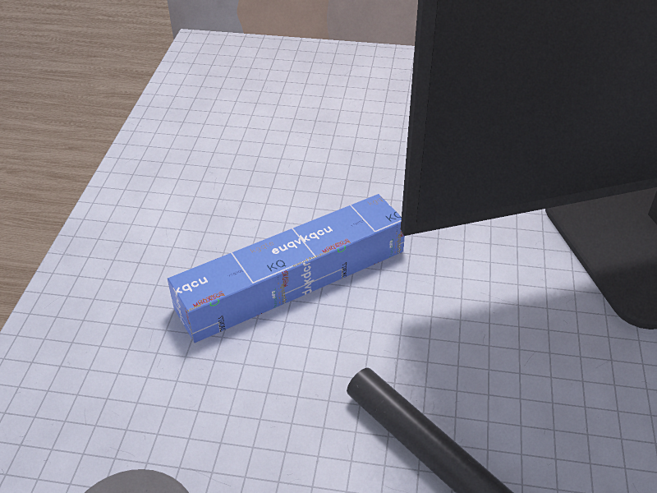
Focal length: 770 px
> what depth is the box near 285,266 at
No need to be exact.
Roughly 24 inches.
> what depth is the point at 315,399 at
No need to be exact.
Roughly 22 inches.
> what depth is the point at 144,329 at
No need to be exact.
Roughly 24 inches.
